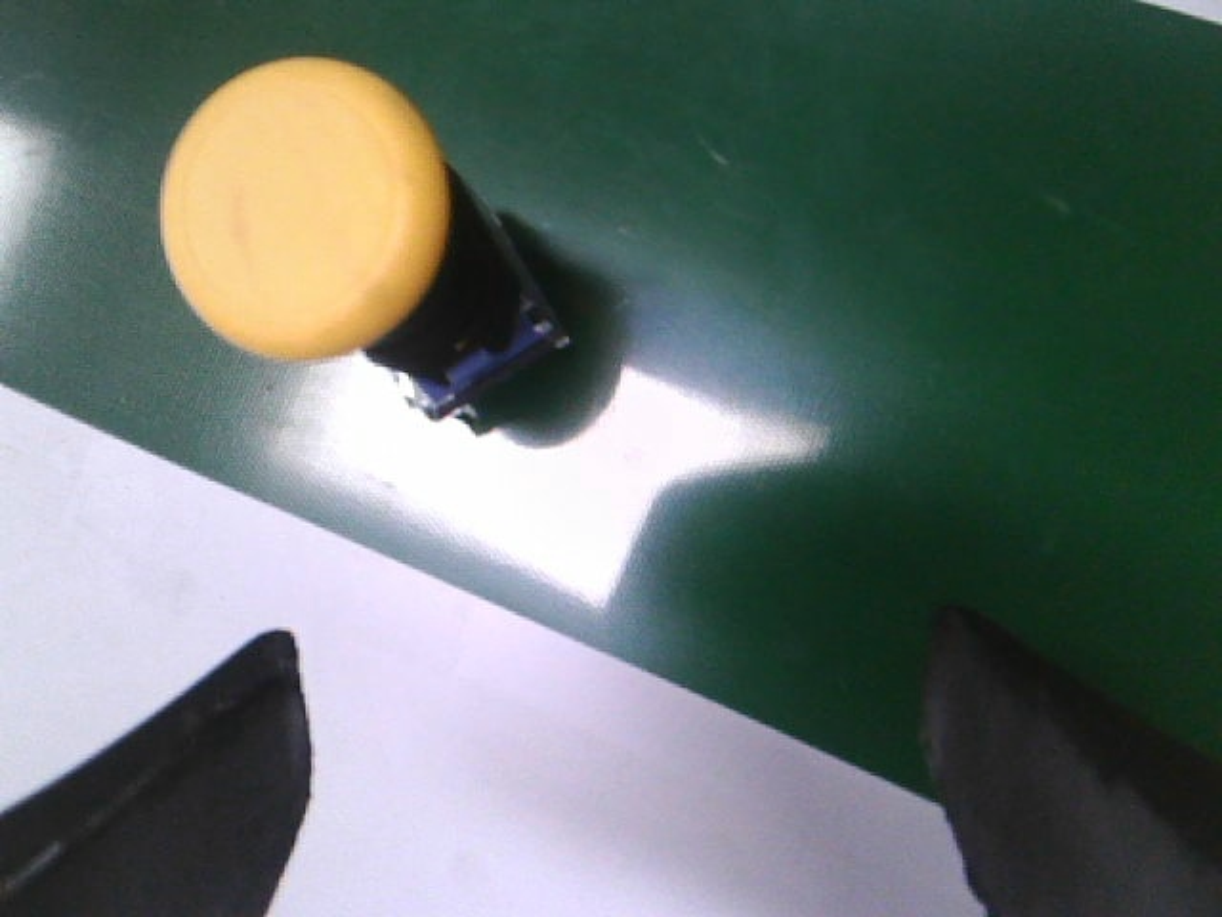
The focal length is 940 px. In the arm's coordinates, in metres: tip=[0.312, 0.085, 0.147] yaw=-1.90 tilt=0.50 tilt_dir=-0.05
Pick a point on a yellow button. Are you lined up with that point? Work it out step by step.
Yellow button: pixel (302, 186)
Where the gripper would land: (675, 642)
Error right in the image ≈ -0.032 m
Error up in the image ≈ 0.059 m
Image right, in the arm's axes = (cos(yaw), sin(yaw)) = (cos(-1.90), sin(-1.90)) = (-0.323, -0.946)
Image up, in the arm's axes = (-sin(yaw), cos(yaw)) = (0.946, -0.323)
Move = error right · image right + error up · image up = -0.032 · (-0.323, -0.946) + 0.059 · (0.946, -0.323) = (0.066, 0.011) m
New position = tip + move = (0.312, 0.085) + (0.066, 0.011) = (0.378, 0.096) m
Distance to move = √(0.066² + 0.011²) = 0.067 m
Lined up (within 0.02 m)? 0.067 ≥ 0.02, so no
